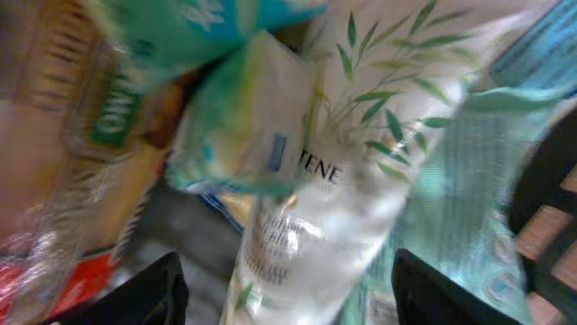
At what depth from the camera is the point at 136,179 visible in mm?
133

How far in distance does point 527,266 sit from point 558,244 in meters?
0.02

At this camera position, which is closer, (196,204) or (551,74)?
(551,74)

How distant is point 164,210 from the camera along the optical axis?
17.6cm

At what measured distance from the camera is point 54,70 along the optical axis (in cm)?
10.5

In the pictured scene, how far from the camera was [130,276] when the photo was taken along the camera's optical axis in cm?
18.8

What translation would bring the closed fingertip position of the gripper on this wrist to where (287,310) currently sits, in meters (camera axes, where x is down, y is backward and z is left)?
(0.026, -0.023, 0.000)

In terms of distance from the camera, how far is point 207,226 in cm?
17.7

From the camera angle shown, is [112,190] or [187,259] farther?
[187,259]

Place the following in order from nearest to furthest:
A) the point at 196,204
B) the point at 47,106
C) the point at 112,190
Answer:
the point at 47,106 < the point at 112,190 < the point at 196,204

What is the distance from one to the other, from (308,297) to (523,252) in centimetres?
10.9

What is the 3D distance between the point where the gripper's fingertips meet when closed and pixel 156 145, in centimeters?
8.2

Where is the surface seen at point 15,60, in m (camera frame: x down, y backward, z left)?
(-0.036, -0.104, 0.098)

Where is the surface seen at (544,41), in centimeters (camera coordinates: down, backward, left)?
(-4.8, -11.3, -9.9)

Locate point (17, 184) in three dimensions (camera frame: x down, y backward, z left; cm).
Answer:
(0.8, -11.0, 10.4)

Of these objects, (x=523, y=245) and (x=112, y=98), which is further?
(x=523, y=245)

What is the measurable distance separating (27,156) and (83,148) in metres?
0.02

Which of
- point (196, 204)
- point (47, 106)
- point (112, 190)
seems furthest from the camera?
point (196, 204)

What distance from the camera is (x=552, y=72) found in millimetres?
115

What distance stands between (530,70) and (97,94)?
0.17 metres

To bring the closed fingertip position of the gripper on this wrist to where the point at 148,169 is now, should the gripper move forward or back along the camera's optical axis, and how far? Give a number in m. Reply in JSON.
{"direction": "forward", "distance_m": 0.039}

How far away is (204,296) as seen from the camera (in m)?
0.19

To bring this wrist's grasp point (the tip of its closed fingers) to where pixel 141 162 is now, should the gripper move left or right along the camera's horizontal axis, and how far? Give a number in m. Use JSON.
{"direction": "left", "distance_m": 0.065}

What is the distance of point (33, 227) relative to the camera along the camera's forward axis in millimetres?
116

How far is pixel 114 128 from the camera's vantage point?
0.12m

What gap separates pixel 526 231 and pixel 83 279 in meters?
0.22
